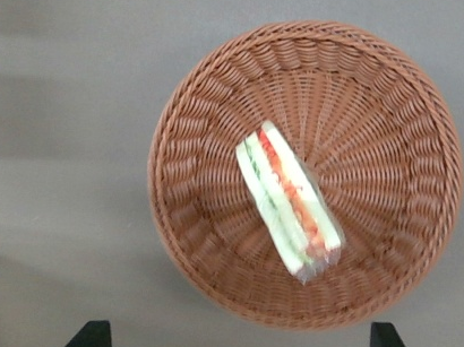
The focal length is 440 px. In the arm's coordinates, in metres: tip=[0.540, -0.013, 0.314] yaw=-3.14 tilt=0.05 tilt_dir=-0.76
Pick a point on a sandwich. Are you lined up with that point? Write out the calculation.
Sandwich: pixel (288, 200)
Going straight down, the gripper lands at: (269, 216)
Offset right in the image ≈ 0.016 m
Offset up in the image ≈ 0.013 m
Image right, in the arm's axes = (cos(yaw), sin(yaw)) = (cos(-3.14), sin(-3.14)) = (-1.000, -0.002)
Image up, in the arm's axes = (-sin(yaw), cos(yaw)) = (0.002, -1.000)
Move = offset right × image right + offset up × image up = 0.016 × (-1.000, -0.002) + 0.013 × (0.002, -1.000) = (-0.016, -0.013) m
Target = tip + move = (0.540, -0.013) + (-0.016, -0.013) = (0.524, -0.026) m
Distance to move = √((-0.016)² + (-0.013)²) = 0.021 m
Lined up (within 0.02 m)? 0.021 ≥ 0.02, so no
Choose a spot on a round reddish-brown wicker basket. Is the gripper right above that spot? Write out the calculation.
Round reddish-brown wicker basket: pixel (387, 114)
Going straight down, the gripper lands at: (269, 216)
Offset right in the image ≈ 0.116 m
Offset up in the image ≈ 0.087 m
Image right, in the arm's axes = (cos(yaw), sin(yaw)) = (cos(-3.14), sin(-3.14)) = (-1.000, -0.002)
Image up, in the arm's axes = (-sin(yaw), cos(yaw)) = (0.002, -1.000)
Move = offset right × image right + offset up × image up = 0.116 × (-1.000, -0.002) + 0.087 × (0.002, -1.000) = (-0.116, -0.087) m
Target = tip + move = (0.540, -0.013) + (-0.116, -0.087) = (0.424, -0.100) m
Distance to move = √((-0.116)² + (-0.087)²) = 0.145 m
Lined up (within 0.02 m)? 0.145 ≥ 0.02, so no
